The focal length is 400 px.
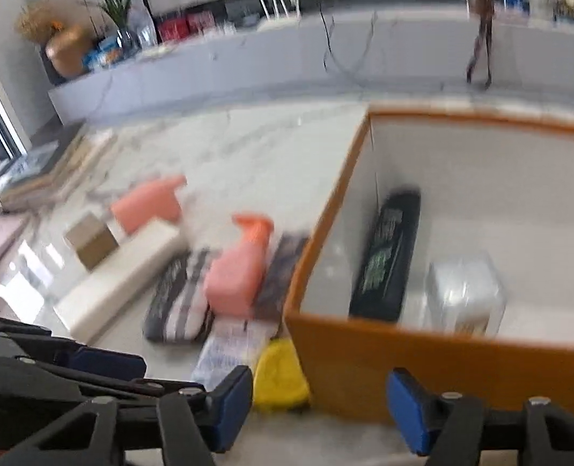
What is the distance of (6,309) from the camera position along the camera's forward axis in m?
0.433

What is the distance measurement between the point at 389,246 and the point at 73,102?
102.90 inches

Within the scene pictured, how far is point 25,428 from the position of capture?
3.68 inches

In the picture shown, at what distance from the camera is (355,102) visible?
2.006ft

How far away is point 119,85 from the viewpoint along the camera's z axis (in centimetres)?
209.2

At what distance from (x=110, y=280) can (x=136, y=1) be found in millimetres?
2188

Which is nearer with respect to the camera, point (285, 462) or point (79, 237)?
point (285, 462)

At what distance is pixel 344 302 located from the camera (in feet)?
0.890

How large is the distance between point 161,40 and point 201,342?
7.152 ft

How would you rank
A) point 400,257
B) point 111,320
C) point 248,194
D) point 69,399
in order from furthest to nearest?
point 248,194, point 111,320, point 400,257, point 69,399

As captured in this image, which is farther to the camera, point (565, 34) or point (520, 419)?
point (565, 34)

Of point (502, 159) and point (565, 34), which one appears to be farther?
point (565, 34)

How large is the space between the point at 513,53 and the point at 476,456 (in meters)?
1.784

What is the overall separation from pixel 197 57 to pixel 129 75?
18.52 inches

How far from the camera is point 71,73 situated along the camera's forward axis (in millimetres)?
2140

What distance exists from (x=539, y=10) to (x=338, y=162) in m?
1.556

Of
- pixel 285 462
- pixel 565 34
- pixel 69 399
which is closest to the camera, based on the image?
pixel 69 399

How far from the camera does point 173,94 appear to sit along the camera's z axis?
80.23 inches

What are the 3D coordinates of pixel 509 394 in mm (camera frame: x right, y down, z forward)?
(112, 79, 168)

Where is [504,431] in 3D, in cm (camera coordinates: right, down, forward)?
(5.0, 4.5, 7.4)

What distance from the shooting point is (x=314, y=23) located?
62.51 inches

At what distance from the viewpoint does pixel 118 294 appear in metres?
0.360

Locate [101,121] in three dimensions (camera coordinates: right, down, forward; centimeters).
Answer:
(-115.3, -71.3, 225.4)
